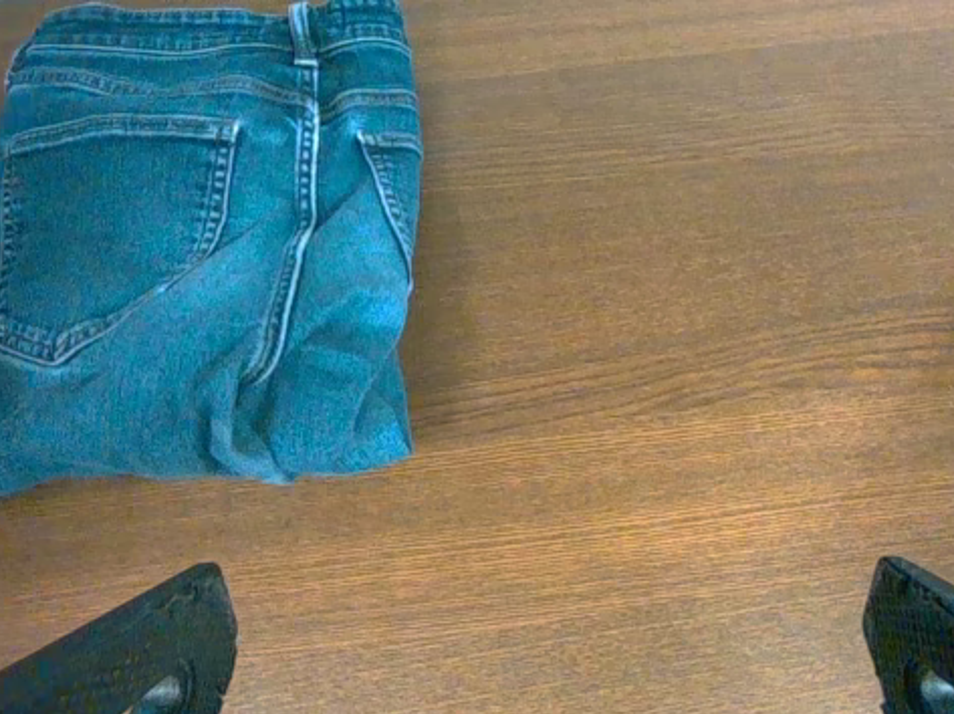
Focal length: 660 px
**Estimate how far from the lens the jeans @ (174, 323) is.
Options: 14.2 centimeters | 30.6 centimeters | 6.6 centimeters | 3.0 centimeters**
30.6 centimeters

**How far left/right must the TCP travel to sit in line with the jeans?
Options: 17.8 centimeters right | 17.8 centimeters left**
17.8 centimeters left

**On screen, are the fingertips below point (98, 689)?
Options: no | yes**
no

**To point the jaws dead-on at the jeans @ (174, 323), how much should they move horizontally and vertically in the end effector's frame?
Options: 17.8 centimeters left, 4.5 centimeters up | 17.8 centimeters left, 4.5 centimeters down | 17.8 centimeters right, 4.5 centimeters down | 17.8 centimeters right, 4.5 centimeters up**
17.8 centimeters left, 4.5 centimeters down

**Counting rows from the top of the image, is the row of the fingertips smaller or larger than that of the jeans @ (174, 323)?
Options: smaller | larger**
larger

